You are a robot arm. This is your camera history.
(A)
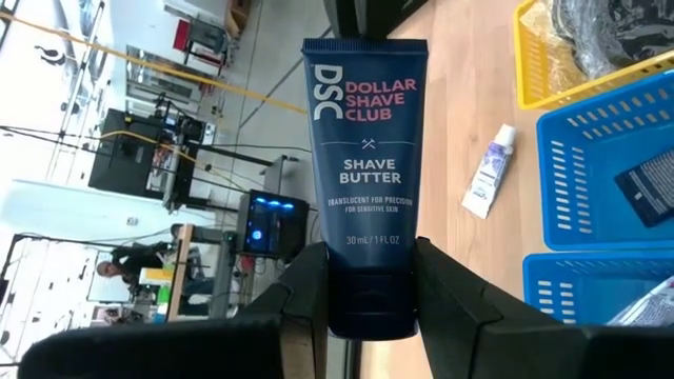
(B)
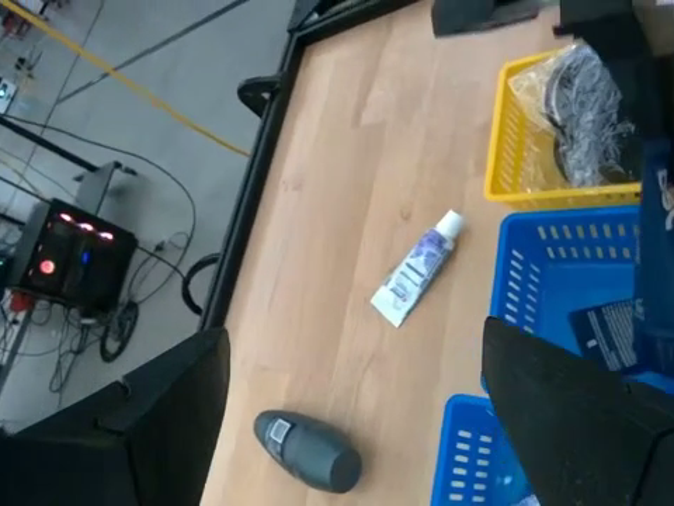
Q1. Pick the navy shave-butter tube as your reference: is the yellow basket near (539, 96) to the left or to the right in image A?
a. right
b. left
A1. a. right

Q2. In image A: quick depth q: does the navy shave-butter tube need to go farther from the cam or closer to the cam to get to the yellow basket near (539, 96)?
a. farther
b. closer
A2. a. farther

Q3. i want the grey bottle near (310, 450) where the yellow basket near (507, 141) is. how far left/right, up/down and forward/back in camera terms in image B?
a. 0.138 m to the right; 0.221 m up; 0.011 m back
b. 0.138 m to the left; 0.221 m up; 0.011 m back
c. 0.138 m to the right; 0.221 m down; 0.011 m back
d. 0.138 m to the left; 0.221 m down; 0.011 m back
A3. a. 0.138 m to the right; 0.221 m up; 0.011 m back

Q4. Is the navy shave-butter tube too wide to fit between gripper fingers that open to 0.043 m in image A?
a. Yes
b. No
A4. b. No

